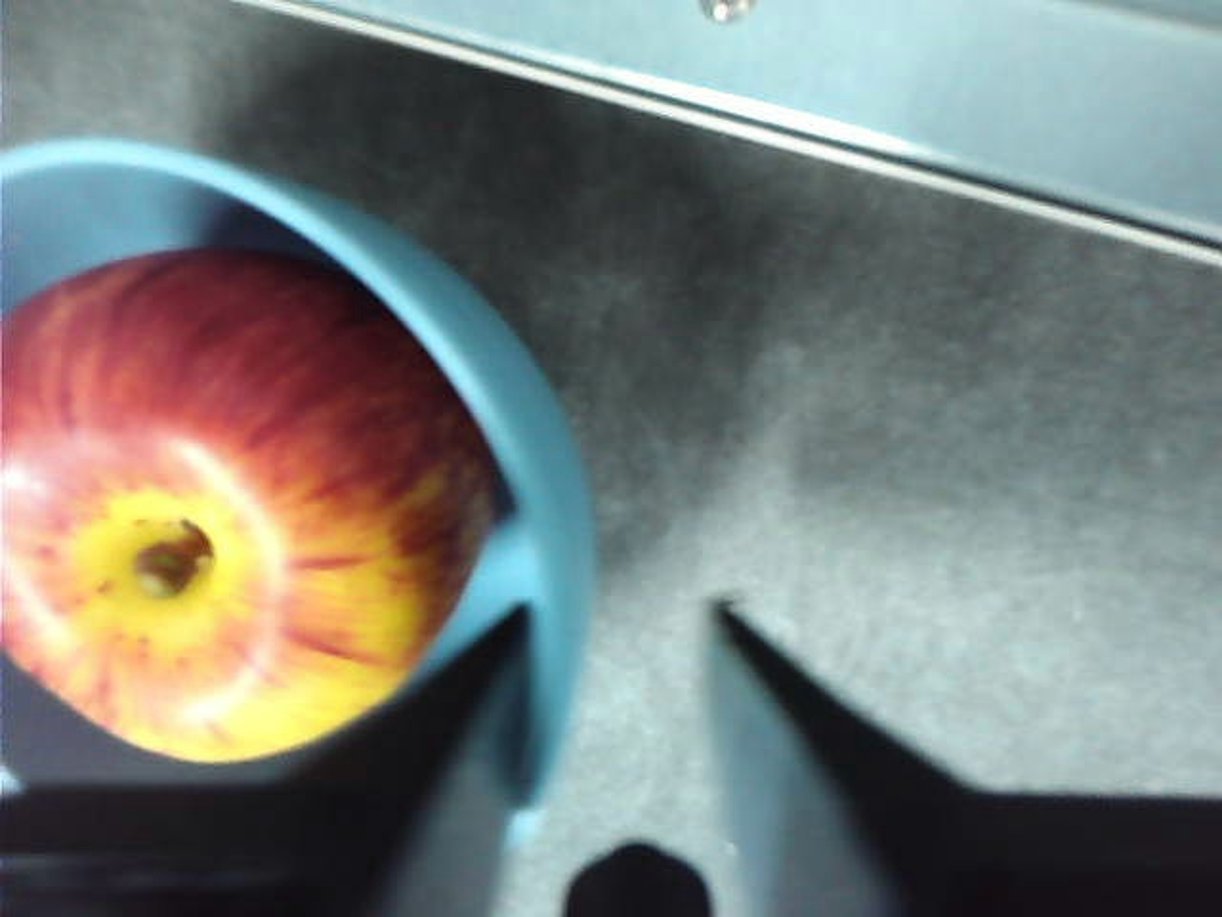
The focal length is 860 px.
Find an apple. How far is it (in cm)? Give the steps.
Position in the image: (249, 476)
Edge pixels: (248, 253), (248, 757)
Size in the image = 757 − 253 = 504 px
Physical size ≈ 6.9 cm
Distance = focal length × physical size / size in the image = 860 × 6.9 / 504 = 11.8 cm
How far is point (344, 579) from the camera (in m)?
0.113
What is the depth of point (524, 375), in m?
0.124
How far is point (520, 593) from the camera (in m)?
0.143
